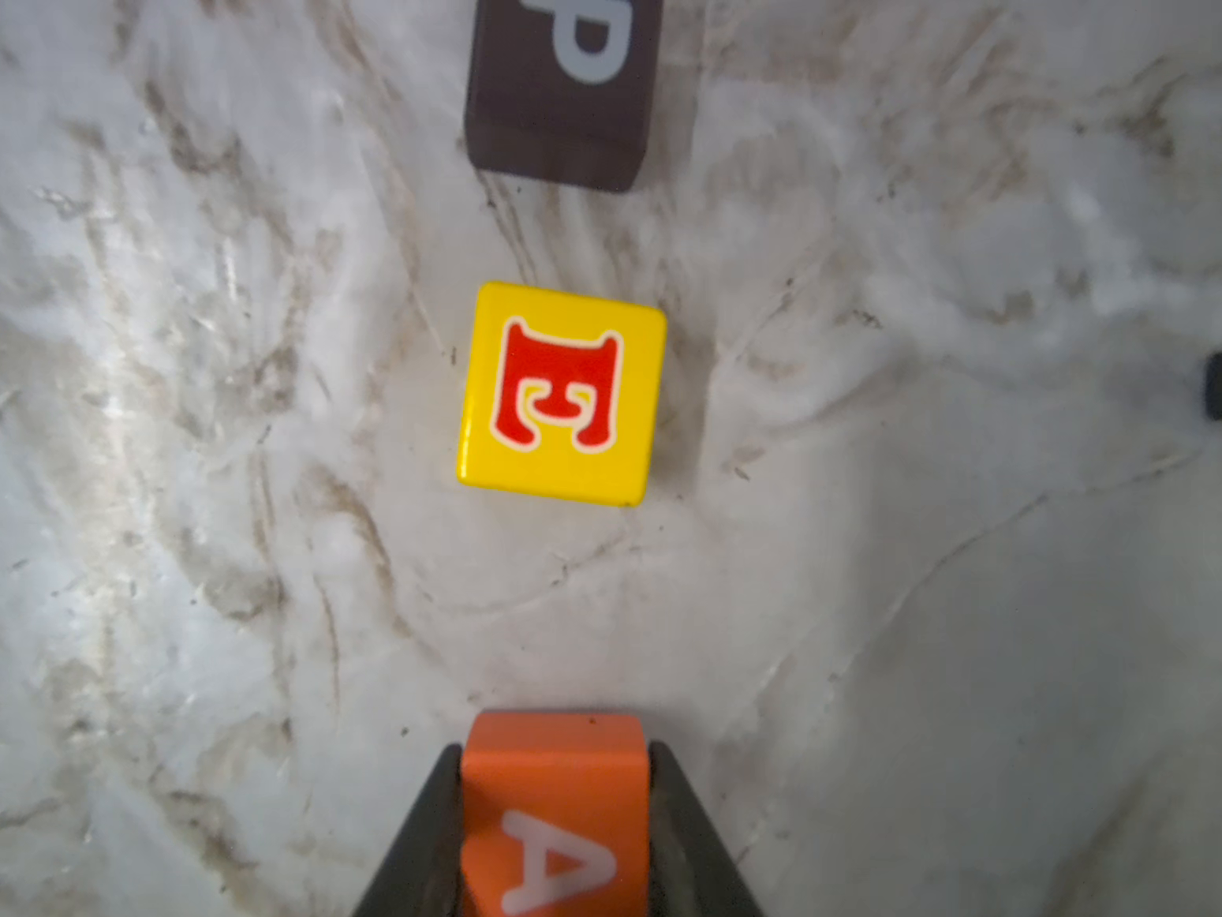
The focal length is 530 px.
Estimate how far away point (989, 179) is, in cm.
10.5
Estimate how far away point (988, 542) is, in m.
0.11
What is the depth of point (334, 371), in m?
0.10
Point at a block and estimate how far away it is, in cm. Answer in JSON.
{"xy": [564, 369], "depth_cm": 7.9}
